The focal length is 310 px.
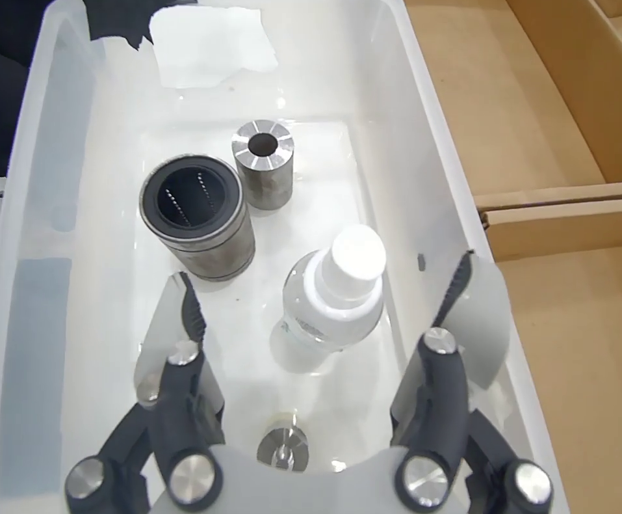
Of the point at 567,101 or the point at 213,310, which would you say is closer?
the point at 213,310

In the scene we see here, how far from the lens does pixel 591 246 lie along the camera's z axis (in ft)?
0.76

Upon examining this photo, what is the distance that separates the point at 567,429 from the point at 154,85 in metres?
0.37

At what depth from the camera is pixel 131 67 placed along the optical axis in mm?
203

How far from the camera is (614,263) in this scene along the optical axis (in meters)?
0.23

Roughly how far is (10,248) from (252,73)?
0.583 ft

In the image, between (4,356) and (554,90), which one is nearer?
(4,356)

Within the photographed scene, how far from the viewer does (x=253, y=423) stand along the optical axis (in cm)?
18.8

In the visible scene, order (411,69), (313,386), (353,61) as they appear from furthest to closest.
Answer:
1. (353,61)
2. (313,386)
3. (411,69)

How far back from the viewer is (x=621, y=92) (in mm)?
239

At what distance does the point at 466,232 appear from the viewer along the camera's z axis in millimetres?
129

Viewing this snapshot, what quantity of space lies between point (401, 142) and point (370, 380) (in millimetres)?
150

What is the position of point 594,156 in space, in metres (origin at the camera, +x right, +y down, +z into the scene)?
(0.264, -0.095, 0.269)

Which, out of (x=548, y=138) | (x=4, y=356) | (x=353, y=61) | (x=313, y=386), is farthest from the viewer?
(x=548, y=138)

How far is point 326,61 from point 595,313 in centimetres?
27.5

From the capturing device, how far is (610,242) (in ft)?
0.74

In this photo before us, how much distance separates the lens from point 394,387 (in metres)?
0.20

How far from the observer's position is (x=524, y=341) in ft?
0.69

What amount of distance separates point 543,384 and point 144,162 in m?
0.33

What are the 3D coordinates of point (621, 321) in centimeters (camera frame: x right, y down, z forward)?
(24.2, 5.0, 21.8)

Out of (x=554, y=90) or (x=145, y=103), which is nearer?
(x=145, y=103)

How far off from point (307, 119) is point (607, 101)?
0.884ft

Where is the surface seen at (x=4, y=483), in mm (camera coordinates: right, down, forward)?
(-99, 73, 92)
